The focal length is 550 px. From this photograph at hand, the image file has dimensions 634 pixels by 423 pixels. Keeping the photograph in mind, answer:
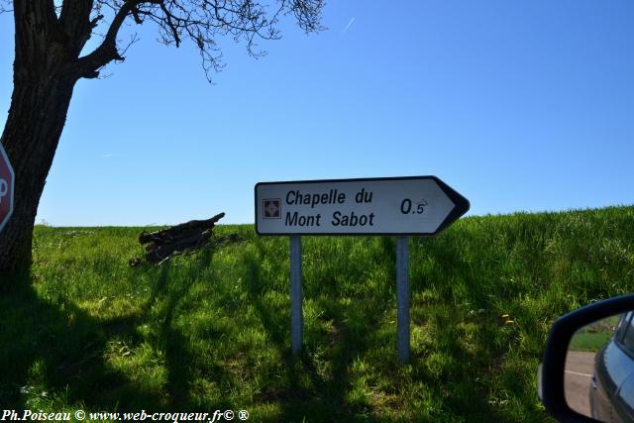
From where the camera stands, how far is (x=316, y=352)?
5398 mm

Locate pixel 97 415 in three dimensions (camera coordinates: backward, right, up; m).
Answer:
(-4.34, -1.74, -1.62)

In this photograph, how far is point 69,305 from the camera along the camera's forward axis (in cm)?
764

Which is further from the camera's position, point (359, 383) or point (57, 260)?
point (57, 260)

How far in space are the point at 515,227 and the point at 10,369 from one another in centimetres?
617

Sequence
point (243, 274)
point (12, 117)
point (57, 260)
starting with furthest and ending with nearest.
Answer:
point (57, 260) > point (12, 117) > point (243, 274)

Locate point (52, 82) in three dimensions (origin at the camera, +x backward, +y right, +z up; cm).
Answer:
(-917, -444, 216)

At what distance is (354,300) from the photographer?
6344 millimetres

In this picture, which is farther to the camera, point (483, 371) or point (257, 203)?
point (257, 203)

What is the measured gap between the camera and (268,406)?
4.47m

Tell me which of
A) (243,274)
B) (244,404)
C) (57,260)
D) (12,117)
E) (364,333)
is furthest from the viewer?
(57,260)

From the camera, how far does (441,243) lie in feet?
23.5

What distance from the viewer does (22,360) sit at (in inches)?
232

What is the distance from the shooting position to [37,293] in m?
8.34

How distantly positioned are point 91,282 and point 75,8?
4.79m

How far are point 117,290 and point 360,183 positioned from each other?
180 inches

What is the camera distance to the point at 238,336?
18.9 feet

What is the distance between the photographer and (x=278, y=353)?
5422 mm

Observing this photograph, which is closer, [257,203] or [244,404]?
[244,404]

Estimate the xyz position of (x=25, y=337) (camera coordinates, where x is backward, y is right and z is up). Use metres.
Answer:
(-6.46, -3.44, -1.48)

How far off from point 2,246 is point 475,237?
296 inches

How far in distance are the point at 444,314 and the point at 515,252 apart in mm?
1498

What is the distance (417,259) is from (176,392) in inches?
131
